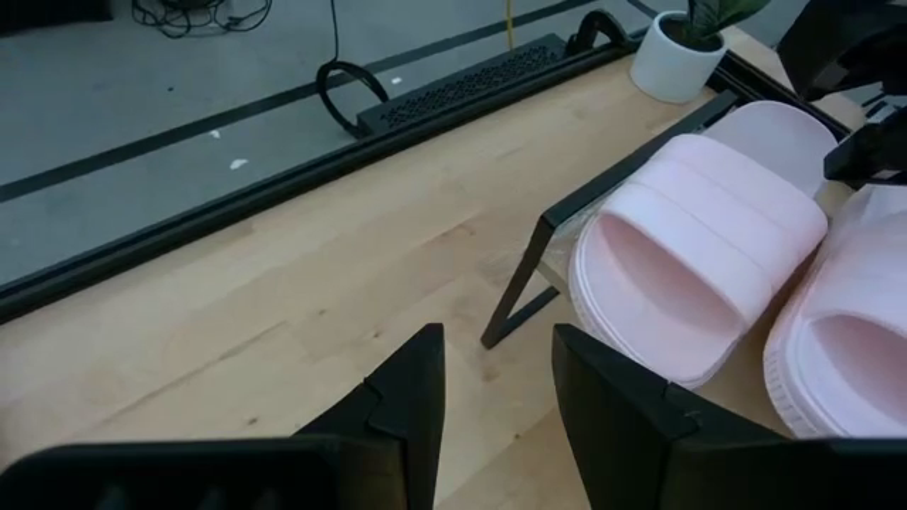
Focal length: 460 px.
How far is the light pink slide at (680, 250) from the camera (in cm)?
21.7
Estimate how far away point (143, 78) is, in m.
1.696
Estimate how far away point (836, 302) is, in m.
0.200
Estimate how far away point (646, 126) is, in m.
0.584
